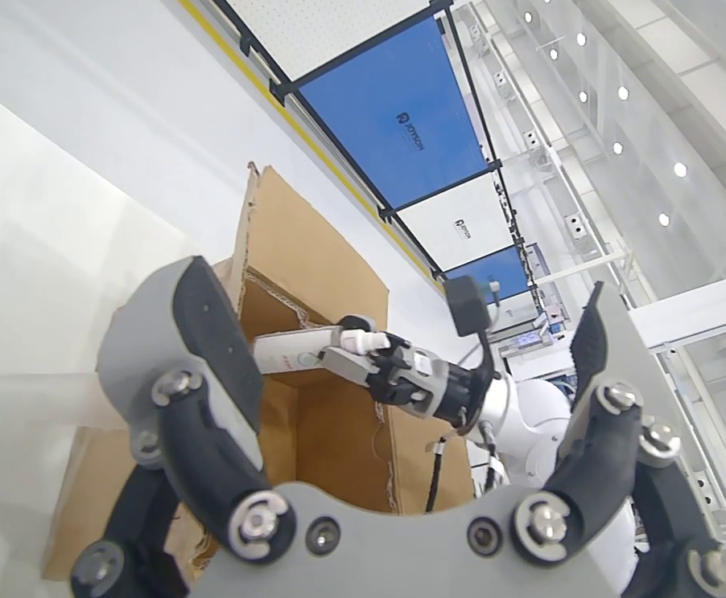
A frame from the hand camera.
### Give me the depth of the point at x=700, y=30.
4157 millimetres.

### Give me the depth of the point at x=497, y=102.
6737 millimetres.

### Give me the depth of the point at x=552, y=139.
6789 millimetres.

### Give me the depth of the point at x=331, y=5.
1867 millimetres.

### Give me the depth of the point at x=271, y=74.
2275 millimetres.

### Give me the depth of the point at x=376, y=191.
3108 millimetres.

